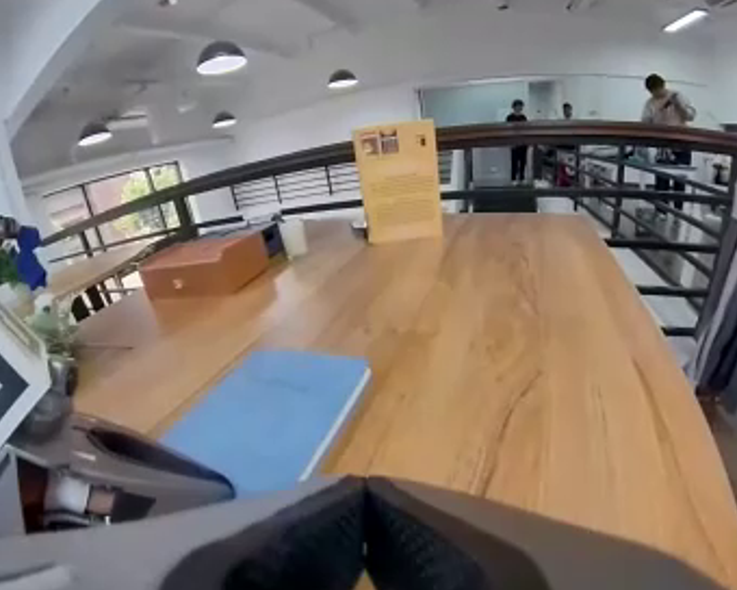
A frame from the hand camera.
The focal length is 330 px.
Prompt: Where along the depth axis is the surface at <634, 469>, counting from the camera? Roughly is fine.
Response: 6 inches.

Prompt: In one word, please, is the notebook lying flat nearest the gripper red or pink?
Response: Blue

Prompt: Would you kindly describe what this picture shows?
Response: A gripper is held over a wooden table with a blue notebook, a brown box and an upright yellow printed item on it, in a bright room with a dark railing and people in the background.

Prompt: What's the z-distance of the notebook at <269, 406> from the camera? Roughly is fine.
Response: 11 inches.

Prompt: Which is farther out, the surface at <172, 469> or the surface at <616, 111>?
Response: The surface at <616, 111>.

Prompt: In the actual world, the surface at <441, 408> is how far from the notebook at <269, 406>? Roughly is fine.
Response: 6 inches.

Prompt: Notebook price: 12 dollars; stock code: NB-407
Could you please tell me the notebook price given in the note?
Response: The notebook price is 12 dollars.

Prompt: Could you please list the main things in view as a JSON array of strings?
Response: ["wooden table", "notebook", "box", "upright printed item", "railing", "ceiling lights", "window", "people", "gripper"]

